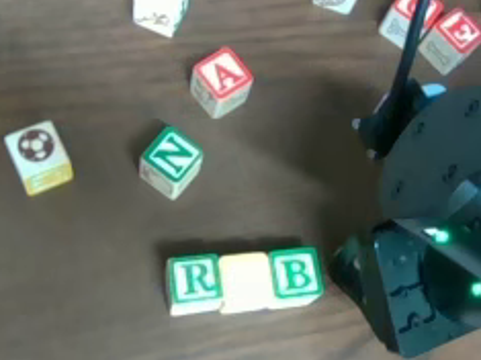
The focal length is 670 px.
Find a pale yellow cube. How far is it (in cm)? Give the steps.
Position in the image: (246, 268)
Opposite edges: (222, 284), (273, 281)
Apparent span = √((273 - 222)² + (284 - 281)²) = 51 px
Actual span ≈ 3.0 cm
Distance = focal length × actual span / apparent span = 670 × 3.0 / 51 = 39.4 cm
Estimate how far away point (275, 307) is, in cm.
42.2
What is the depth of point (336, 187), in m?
0.46
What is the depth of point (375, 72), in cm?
49.3
